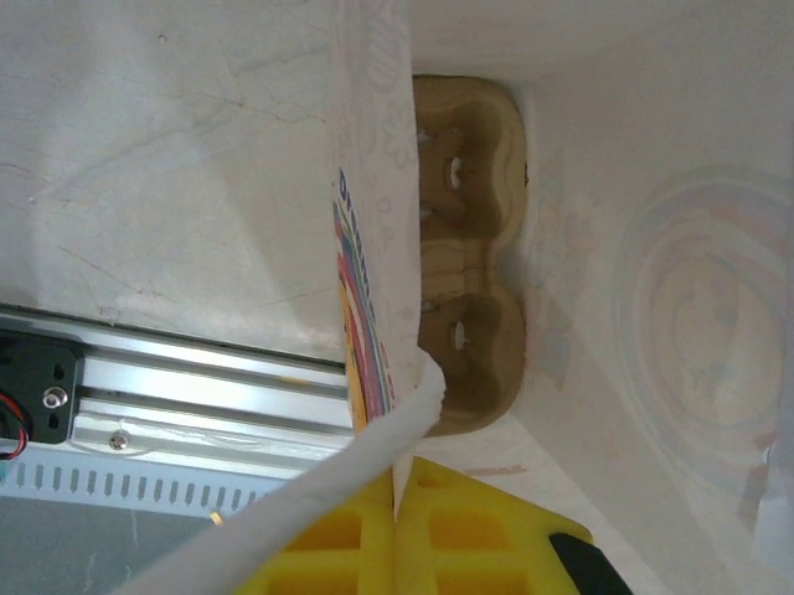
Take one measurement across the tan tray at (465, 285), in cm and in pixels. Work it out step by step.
Real size ≈ 22.1 cm
Opposite edges: (469, 77), (476, 428)
Size in pixels = √((476 - 469)² + (428 - 77)²) = 351 px
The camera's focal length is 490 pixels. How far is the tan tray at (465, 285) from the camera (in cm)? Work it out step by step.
Depth = focal length · real size / size in pixels = 490 · 22.1 / 351 = 30.9 cm
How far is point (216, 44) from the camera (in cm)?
28.1
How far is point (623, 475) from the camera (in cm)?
26.7
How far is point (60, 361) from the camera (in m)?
0.31
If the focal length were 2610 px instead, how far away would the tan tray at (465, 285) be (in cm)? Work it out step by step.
Depth = focal length · real size / size in pixels = 2610 · 22.1 / 351 = 164.3 cm
